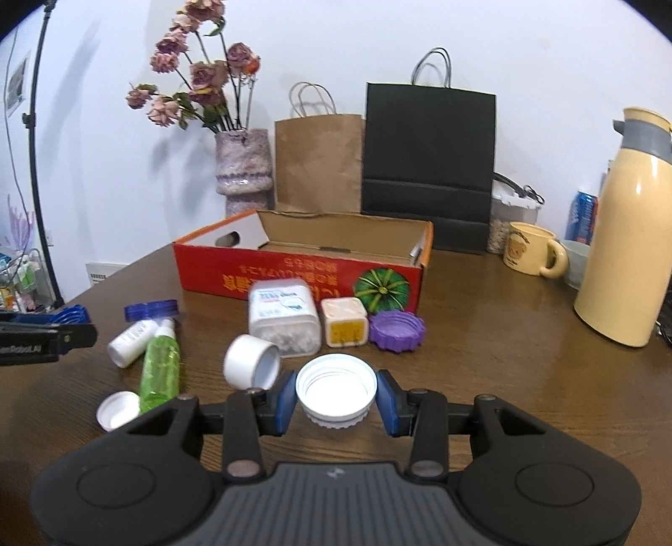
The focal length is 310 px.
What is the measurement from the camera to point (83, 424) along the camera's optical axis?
183 millimetres

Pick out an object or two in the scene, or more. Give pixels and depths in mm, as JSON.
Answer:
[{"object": "white cap", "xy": [336, 393], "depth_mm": 134}]

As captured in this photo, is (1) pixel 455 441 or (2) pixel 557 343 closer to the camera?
(1) pixel 455 441

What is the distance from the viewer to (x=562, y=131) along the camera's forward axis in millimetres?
497

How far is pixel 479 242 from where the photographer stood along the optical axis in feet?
1.840

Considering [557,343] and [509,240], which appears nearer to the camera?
[557,343]

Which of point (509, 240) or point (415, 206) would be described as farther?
point (415, 206)

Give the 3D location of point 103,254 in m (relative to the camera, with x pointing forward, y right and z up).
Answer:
(0.979, -0.931, 0.194)

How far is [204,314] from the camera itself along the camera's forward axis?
35.3cm

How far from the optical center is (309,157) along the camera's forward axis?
24.38 inches

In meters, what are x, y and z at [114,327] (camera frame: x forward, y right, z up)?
(0.319, -0.281, -0.030)

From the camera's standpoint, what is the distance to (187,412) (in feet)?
0.256

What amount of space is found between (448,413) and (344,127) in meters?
0.634

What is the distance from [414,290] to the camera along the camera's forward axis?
1.007 ft

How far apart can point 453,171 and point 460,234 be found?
4.81 inches

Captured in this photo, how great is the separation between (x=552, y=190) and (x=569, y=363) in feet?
1.699

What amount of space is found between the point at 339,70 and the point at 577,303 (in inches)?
26.12

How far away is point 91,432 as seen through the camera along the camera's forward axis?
0.178 metres
